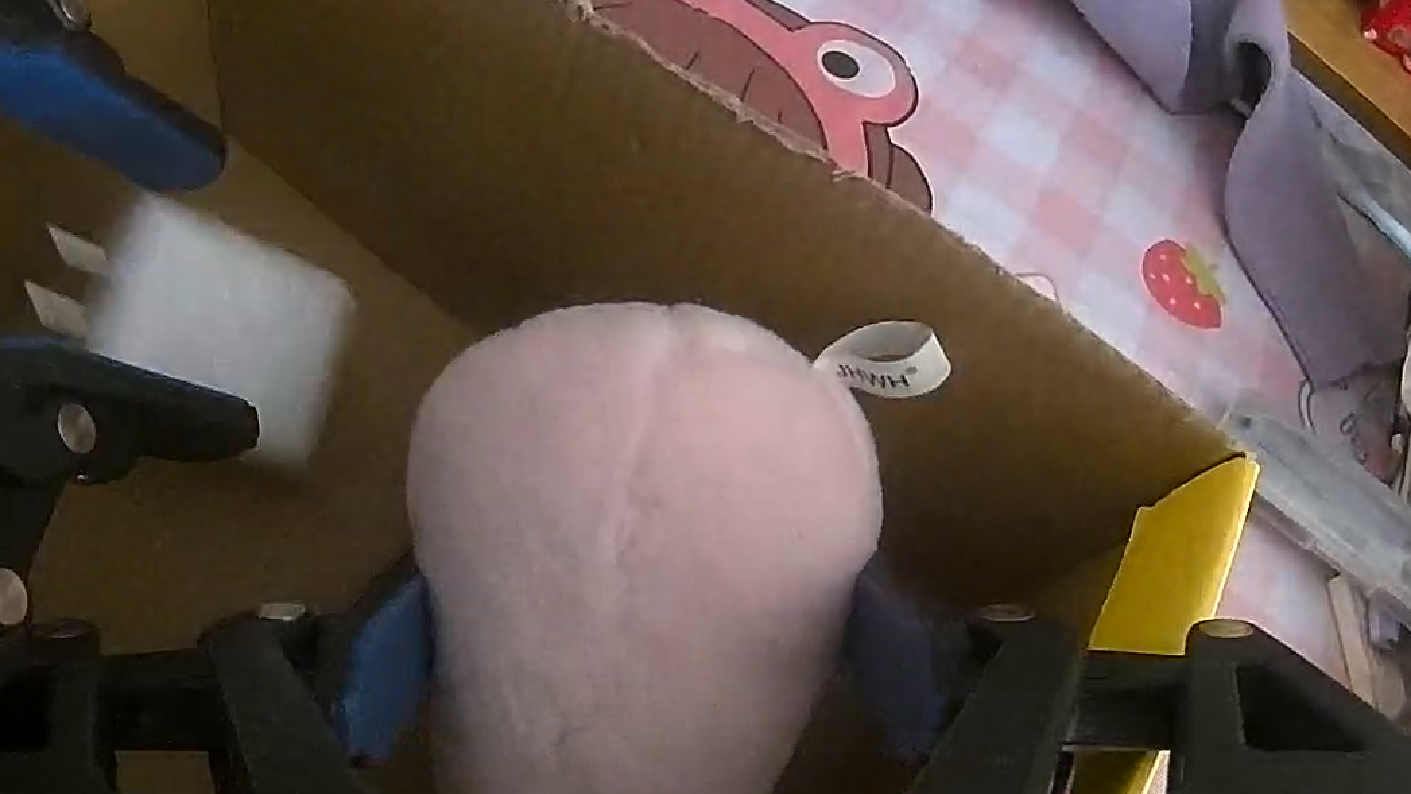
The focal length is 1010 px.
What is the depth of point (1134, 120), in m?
0.367
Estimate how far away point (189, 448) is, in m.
0.149
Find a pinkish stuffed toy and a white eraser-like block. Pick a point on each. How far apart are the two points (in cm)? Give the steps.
Pinkish stuffed toy: at (644, 498), depth: about 11.9 cm
White eraser-like block: at (202, 302), depth: about 15.6 cm
Difference in the image plane: about 7.6 cm
Depth difference = 15.6 - 11.9 = 3.7 cm
Total distance = sqrt(difference in the image plane^2 + depth difference^2) = sqrt(7.6^2 + 3.7^2) = 8.5 cm
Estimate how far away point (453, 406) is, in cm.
13.4
